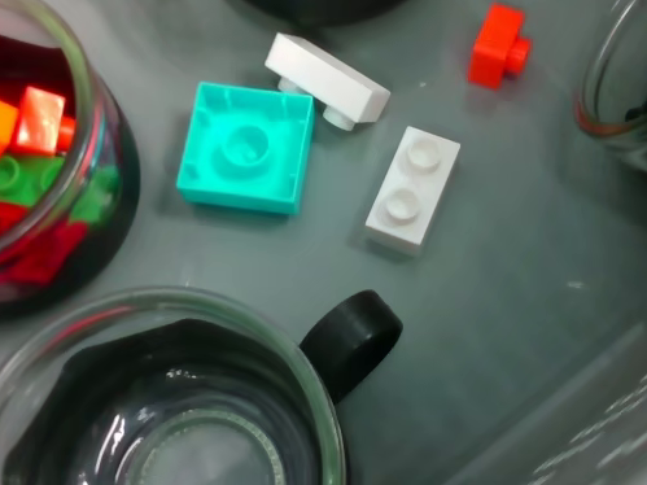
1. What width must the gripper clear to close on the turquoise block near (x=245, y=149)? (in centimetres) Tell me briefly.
In reality, the turquoise block near (x=245, y=149) is 3.2 centimetres wide.
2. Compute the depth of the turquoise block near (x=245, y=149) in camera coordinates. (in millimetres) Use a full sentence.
The distance from the camera to the turquoise block near (x=245, y=149) is 214 millimetres.
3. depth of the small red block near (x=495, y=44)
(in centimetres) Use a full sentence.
The z-distance from the camera to the small red block near (x=495, y=44) is 21.4 centimetres.
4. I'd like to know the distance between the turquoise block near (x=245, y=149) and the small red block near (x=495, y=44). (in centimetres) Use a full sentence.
The distance separating the turquoise block near (x=245, y=149) and the small red block near (x=495, y=44) is roughly 7.3 centimetres.
